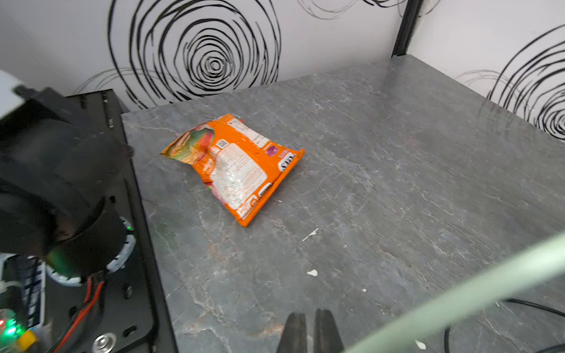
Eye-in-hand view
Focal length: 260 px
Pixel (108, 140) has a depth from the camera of 8.4 in.
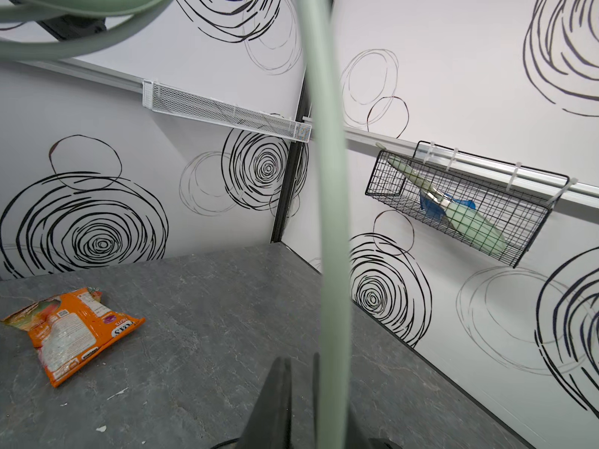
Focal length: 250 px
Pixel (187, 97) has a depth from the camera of 21.9 in.
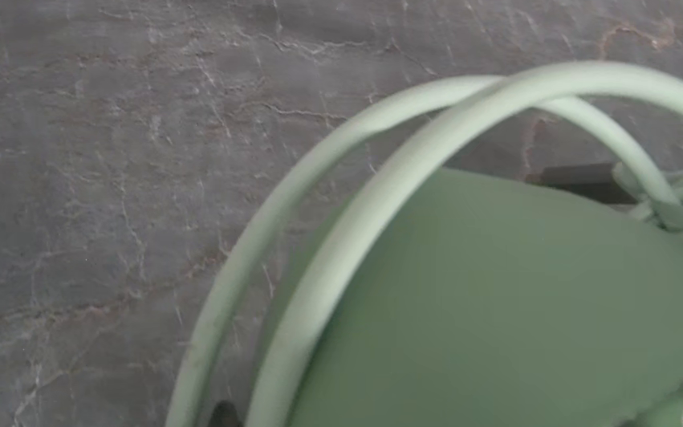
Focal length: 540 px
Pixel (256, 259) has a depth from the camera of 4.1 in.
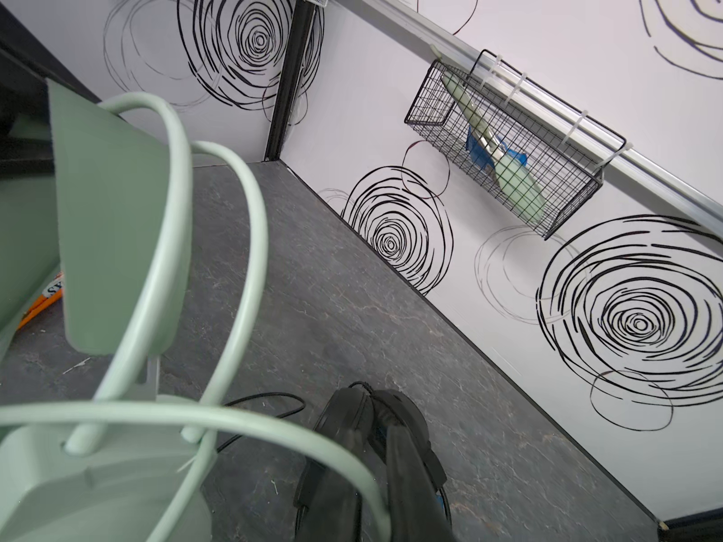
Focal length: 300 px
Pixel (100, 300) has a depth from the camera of 3.4 in.
